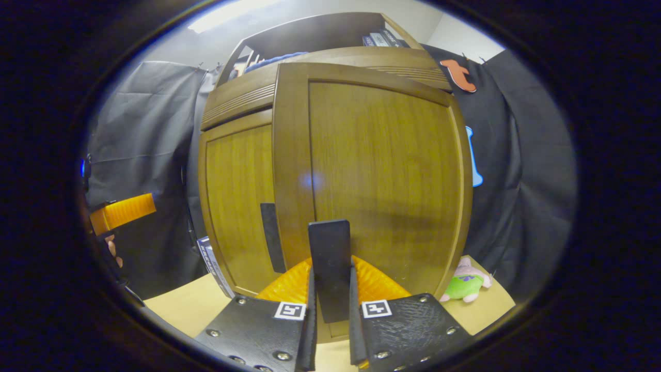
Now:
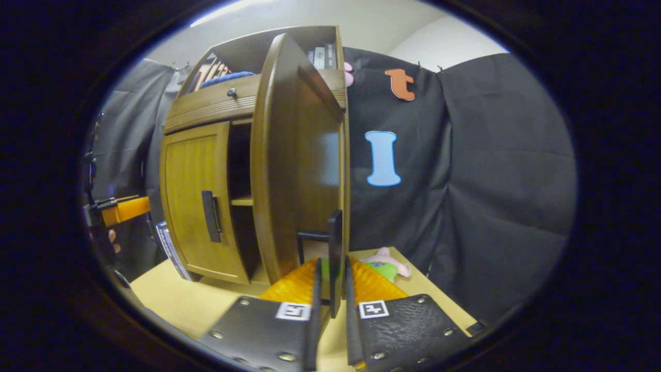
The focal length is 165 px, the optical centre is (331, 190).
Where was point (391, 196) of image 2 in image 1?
[475, 198]
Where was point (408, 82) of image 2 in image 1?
[464, 74]
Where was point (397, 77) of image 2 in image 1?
[453, 68]
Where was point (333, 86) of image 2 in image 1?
[424, 65]
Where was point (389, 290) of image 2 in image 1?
on the gripper
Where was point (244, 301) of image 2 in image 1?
on the gripper
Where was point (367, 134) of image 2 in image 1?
hidden
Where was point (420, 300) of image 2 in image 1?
on the gripper
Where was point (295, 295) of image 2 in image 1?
on the gripper
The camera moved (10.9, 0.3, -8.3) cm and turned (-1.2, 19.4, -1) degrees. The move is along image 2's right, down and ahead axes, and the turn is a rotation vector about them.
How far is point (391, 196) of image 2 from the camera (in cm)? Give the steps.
In image 1: (475, 198)
Lens distortion: too large to triangulate
Estimated depth ~ 77.0 cm
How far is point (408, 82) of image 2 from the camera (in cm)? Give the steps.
In image 1: (464, 74)
Lens distortion: too large to triangulate
Estimated depth ~ 73.2 cm
